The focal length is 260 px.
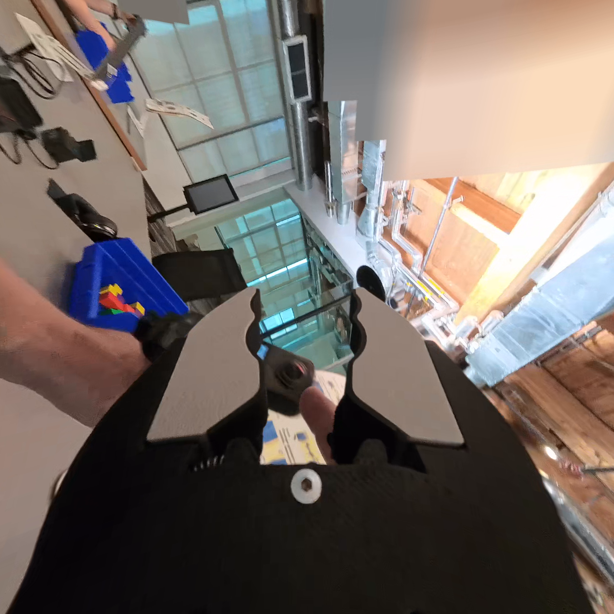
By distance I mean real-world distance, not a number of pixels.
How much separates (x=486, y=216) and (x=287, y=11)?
137.97 inches

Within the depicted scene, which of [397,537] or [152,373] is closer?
[397,537]

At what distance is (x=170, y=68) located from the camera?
3713 millimetres

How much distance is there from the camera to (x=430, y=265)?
146.61 inches

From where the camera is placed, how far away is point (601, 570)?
214.8 cm

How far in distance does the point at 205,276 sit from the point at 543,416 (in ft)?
11.00

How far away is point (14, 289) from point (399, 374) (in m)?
0.23

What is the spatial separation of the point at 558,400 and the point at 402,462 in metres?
3.60

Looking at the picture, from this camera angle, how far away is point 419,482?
0.165 ft

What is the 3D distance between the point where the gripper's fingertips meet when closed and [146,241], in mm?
1203

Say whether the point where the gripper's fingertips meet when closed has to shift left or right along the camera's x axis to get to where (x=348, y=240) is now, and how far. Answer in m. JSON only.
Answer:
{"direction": "right", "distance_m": 0.680}

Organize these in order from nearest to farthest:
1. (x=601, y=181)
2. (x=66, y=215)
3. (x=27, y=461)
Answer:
1. (x=27, y=461)
2. (x=66, y=215)
3. (x=601, y=181)

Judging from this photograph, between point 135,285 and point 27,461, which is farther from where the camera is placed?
point 135,285

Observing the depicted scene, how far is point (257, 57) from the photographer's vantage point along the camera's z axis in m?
4.02

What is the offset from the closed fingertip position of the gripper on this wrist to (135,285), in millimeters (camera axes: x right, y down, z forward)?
(-387, -40, 437)

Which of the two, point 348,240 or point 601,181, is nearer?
point 601,181

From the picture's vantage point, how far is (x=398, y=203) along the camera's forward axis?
10.654 feet

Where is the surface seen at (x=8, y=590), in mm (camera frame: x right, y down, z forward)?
(-246, 233, 212)

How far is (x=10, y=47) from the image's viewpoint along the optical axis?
707 millimetres

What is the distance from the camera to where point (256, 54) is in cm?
400.2

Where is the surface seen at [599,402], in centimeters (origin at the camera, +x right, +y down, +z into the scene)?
(268.7, 87.3, 236.4)

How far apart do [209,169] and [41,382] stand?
222.66 inches

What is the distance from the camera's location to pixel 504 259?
2.04 m

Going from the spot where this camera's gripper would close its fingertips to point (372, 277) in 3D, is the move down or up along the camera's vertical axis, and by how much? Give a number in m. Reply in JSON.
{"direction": "up", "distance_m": 0.231}

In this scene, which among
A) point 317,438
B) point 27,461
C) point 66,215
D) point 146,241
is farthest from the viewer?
point 146,241

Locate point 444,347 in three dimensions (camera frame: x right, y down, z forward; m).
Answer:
(1.452, 0.427, 2.716)
